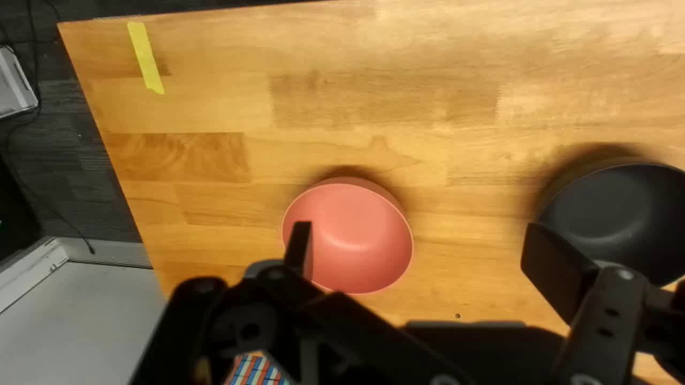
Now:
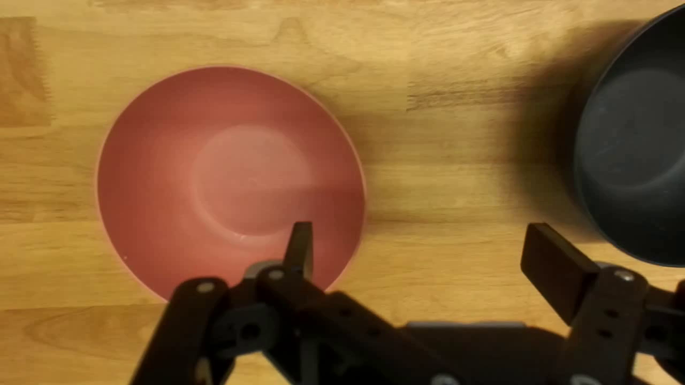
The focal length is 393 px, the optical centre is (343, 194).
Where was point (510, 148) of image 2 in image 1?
[511, 210]
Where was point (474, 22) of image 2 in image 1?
[491, 140]
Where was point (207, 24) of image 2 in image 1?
[331, 137]
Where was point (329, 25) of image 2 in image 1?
[400, 140]
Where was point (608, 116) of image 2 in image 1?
[579, 197]
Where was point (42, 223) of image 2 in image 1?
[245, 227]
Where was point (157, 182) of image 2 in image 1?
[305, 218]
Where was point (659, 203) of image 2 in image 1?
[609, 250]
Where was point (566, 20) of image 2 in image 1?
[553, 141]
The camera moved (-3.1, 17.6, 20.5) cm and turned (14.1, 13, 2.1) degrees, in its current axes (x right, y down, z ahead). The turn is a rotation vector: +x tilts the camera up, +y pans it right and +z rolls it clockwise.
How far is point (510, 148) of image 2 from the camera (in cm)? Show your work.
Same point in image 1: (511, 210)
Lens distortion: small
Without the rotation = (511, 210) rotated by (-14.1, -13, -2.1) degrees = (419, 301)
Shift in y = 301 − 148 = 153 px
Pixels from centre = 301 − 194 = 107 px
Depth = (focal length × move down − pixels from centre × move ahead) ÷ shift = (393 × 17.6 − 107 × 20.5) ÷ 153 = (6916.8 − 2193.5) ÷ 153 = 4723.3 ÷ 153 = 30.9 cm
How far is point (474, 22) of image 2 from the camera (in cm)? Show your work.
Same point in image 1: (491, 140)
Lens distortion: small
Without the rotation = (491, 140) rotated by (-14.1, -13, -2.1) degrees = (395, 234)
Shift in y = 234 − 22 = 212 px
Pixels from centre = 234 − 194 = 40 px
Depth = (focal length × move down − pixels from centre × move ahead) ÷ shift = (393 × 17.6 − 40 × 20.5) ÷ 212 = (6916.8 − 820) ÷ 212 = 6096.8 ÷ 212 = 28.8 cm
